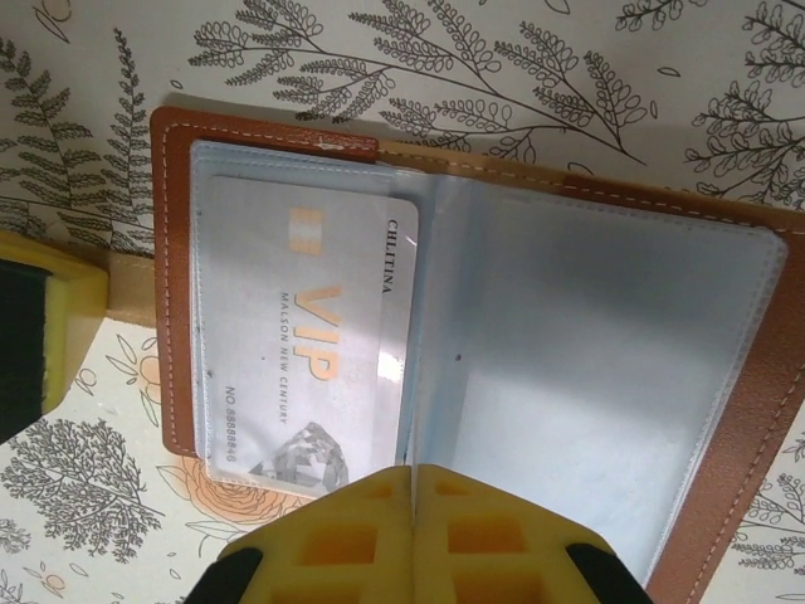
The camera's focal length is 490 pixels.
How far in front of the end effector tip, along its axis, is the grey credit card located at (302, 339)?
1.8 in in the pointing direction.
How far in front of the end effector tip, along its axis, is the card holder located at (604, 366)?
1.5 in in the pointing direction.
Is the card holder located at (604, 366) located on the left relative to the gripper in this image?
no
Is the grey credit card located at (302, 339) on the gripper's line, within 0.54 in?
no
